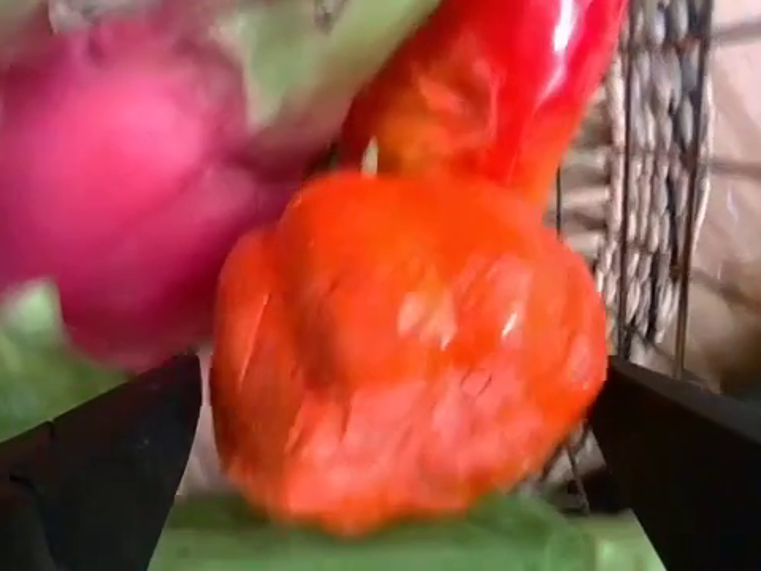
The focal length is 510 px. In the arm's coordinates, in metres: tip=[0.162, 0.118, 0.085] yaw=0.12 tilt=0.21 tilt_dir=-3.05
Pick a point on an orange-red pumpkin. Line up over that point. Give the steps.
Orange-red pumpkin: pixel (405, 349)
Spot straight below the gripper: (398, 373)
Offset right in the picture ~ 0.003 m
Offset up in the picture ~ 0.020 m
Picture right, in the arm's axes = (cos(yaw), sin(yaw)) = (cos(0.12), sin(0.12)) = (0.993, 0.120)
Picture up, in the arm's axes = (-sin(yaw), cos(yaw)) = (-0.120, 0.993)
Move = offset right * picture right + offset up * picture up = 0.003 * (0.993, 0.120) + 0.020 * (-0.120, 0.993) = (0.001, 0.020) m
Goal = tip + move = (0.162, 0.118) + (0.001, 0.020) = (0.163, 0.138) m
Distance to move = sqrt(0.001**2 + 0.020**2) = 0.02002 m
Lined up before the move (within 0.02 m)? 0.02002 >= 0.02, so no
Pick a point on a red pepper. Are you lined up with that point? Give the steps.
Red pepper: pixel (506, 80)
Spot straight below the gripper: (398, 373)
Offset right in the picture ~ 0.017 m
Offset up in the picture ~ 0.058 m
Picture right, in the arm's axes = (cos(yaw), sin(yaw)) = (cos(0.12), sin(0.12)) = (0.993, 0.120)
Picture up, in the arm's axes = (-sin(yaw), cos(yaw)) = (-0.120, 0.993)
Move = offset right * picture right + offset up * picture up = 0.017 * (0.993, 0.120) + 0.058 * (-0.120, 0.993) = (0.010, 0.060) m
Goal = tip + move = (0.162, 0.118) + (0.010, 0.060) = (0.172, 0.178) m
Distance to move = sqrt(0.010**2 + 0.060**2) = 0.061 m
Lined up (within 0.02 m)? 0.061 >= 0.02, so no
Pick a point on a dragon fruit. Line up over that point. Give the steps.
Dragon fruit: pixel (103, 175)
Spot straight below the gripper: (398, 373)
Offset right in the picture ~ -0.065 m
Offset up in the picture ~ 0.039 m
Picture right, in the arm's axes = (cos(yaw), sin(yaw)) = (cos(0.12), sin(0.12)) = (0.993, 0.120)
Picture up, in the arm's axes = (-sin(yaw), cos(yaw)) = (-0.120, 0.993)
Move = offset right * picture right + offset up * picture up = -0.065 * (0.993, 0.120) + 0.039 * (-0.120, 0.993) = (-0.069, 0.031) m
Goal = tip + move = (0.162, 0.118) + (-0.069, 0.031) = (0.093, 0.149) m
Distance to move = sqrt((-0.069)**2 + 0.031**2) = 0.076 m
Lined up before the move (within 0.02 m)? 0.076 >= 0.02, so no
